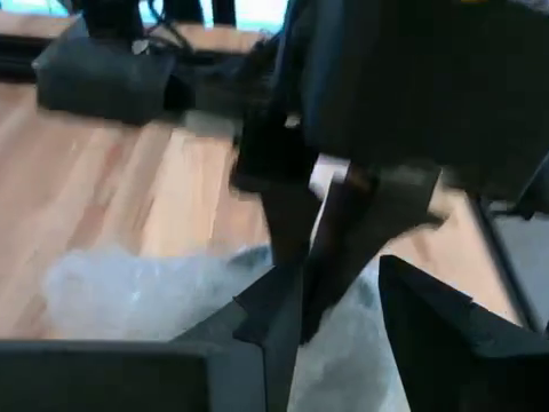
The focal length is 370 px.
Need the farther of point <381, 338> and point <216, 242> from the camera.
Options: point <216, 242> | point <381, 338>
point <216, 242>
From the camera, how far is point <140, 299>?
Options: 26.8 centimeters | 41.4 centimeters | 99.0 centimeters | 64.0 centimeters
26.8 centimeters
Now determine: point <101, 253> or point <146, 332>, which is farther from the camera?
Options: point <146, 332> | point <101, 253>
point <101, 253>
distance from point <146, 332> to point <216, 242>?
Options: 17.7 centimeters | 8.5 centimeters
8.5 centimeters
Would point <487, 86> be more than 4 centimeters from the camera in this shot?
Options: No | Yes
Yes
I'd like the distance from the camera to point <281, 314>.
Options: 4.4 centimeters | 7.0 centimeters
7.0 centimeters
